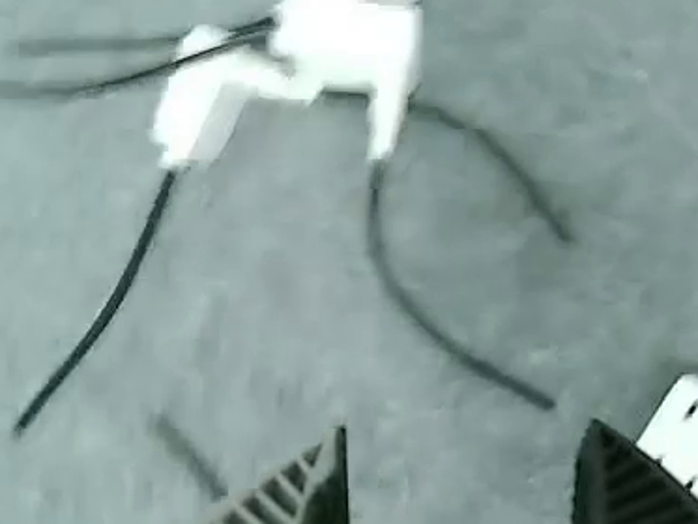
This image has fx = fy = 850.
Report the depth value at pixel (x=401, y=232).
29.4 cm.

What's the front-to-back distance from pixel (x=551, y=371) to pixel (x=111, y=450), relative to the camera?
6.5 cm.

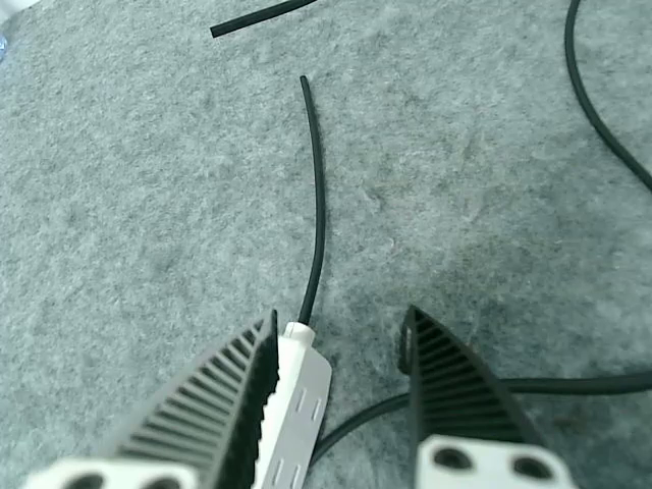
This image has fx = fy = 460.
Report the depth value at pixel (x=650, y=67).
19.7 cm.

